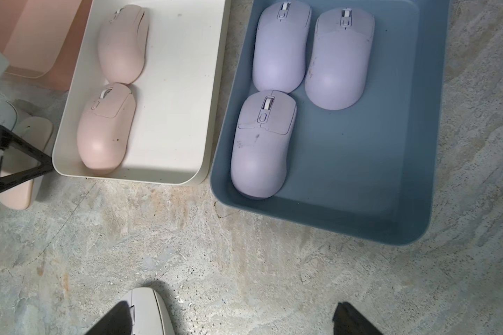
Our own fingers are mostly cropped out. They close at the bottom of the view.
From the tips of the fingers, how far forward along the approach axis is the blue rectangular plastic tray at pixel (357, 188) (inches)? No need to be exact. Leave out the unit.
6
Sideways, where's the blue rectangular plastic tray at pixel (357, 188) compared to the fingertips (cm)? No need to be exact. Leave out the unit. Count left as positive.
-13
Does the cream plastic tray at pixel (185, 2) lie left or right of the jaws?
left
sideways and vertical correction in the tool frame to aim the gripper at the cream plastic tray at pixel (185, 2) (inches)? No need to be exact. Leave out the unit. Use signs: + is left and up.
[3, 6]
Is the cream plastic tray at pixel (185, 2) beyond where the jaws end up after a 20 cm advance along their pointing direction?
yes
